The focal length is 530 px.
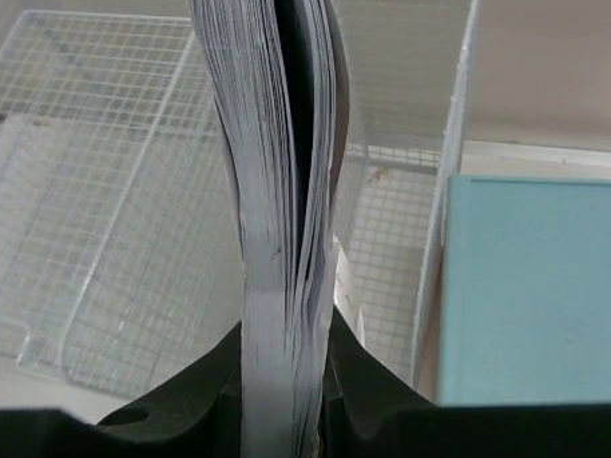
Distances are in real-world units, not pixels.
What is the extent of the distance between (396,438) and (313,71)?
7.2 centimetres

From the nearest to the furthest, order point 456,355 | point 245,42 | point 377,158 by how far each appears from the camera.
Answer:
1. point 245,42
2. point 456,355
3. point 377,158

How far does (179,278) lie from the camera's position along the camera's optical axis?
573 mm

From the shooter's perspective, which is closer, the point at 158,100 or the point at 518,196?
the point at 518,196

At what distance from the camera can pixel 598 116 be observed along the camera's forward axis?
505 millimetres

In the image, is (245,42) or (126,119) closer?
(245,42)

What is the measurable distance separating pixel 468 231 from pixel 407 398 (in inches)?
12.28

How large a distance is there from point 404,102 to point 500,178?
15.5 centimetres

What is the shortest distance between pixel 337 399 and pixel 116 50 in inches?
20.58

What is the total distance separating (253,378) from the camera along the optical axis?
0.09 m

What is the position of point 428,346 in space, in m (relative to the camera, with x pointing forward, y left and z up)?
(0.433, -0.102, -0.097)

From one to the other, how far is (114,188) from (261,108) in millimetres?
592

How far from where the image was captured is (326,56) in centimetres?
9.2

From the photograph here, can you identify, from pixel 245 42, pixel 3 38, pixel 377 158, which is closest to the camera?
pixel 245 42

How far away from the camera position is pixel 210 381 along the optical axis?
89 mm

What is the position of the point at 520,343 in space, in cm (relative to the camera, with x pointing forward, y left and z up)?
(33.8, -14.0, -7.5)

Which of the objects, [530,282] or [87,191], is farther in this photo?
[87,191]

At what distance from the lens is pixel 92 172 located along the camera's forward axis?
2.147 ft

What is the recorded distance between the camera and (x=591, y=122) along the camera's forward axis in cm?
51.3

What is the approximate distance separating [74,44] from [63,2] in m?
0.06

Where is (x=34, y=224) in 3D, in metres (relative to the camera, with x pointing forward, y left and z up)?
(0.643, 0.329, 0.005)

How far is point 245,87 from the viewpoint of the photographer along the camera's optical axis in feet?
0.29

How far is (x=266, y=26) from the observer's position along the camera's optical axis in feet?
0.28
